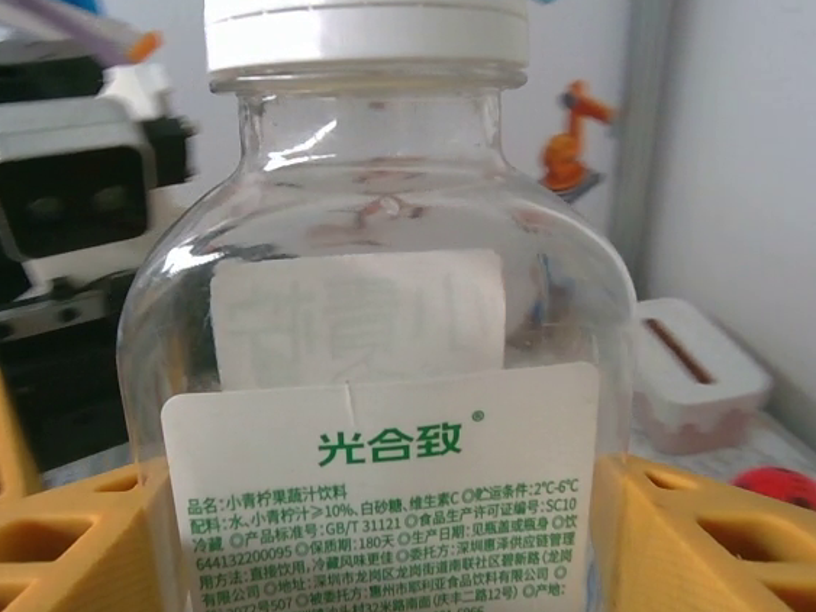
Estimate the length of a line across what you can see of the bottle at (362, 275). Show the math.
Real span ≈ 6.4 cm
Edges: (138, 275), (628, 277)
Apparent span = √((628 - 138)² + (277 - 275)²) = 490 px
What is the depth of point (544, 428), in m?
0.073
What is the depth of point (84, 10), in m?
0.559
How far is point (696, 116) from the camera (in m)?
0.762
